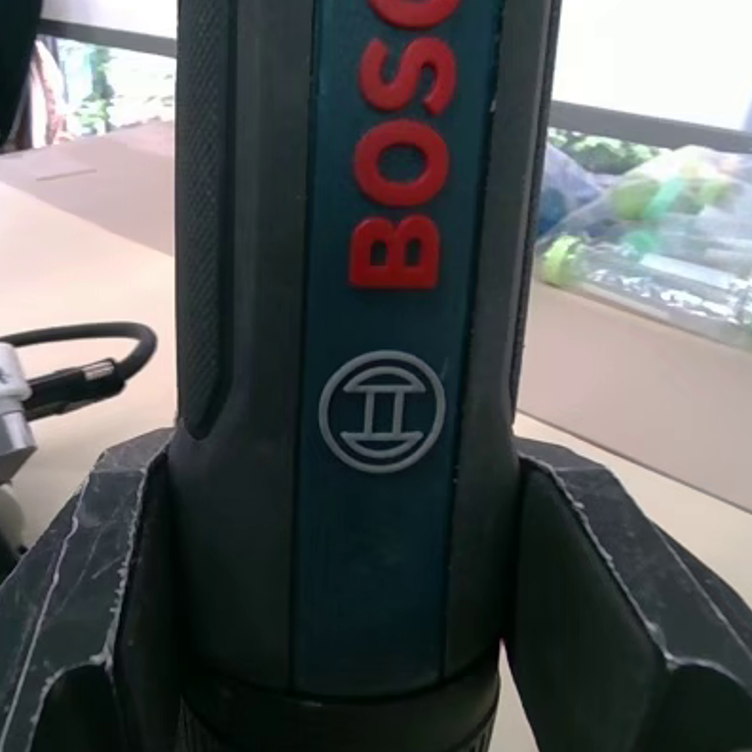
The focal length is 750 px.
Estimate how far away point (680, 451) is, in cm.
33.5
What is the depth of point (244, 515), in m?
0.071
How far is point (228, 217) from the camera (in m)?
0.065
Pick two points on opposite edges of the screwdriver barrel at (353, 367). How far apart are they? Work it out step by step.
Real size: about 3.2 cm
Opposite edges: (179, 364), (517, 370)
Apparent size = sqrt((517 - 179)^2 + (370 - 364)^2) = 338 px
